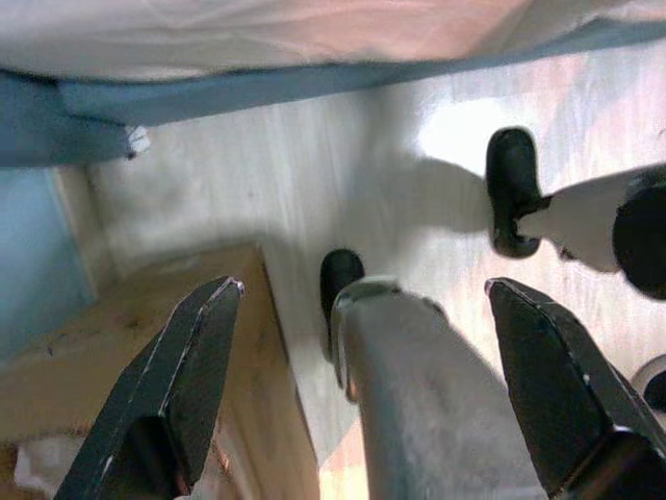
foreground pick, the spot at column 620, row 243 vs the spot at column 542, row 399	the spot at column 542, row 399
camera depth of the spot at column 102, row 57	325 mm
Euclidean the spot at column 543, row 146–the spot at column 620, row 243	364 mm
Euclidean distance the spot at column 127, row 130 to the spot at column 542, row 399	640 mm
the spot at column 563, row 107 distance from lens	630 mm
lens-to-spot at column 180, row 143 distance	625 mm
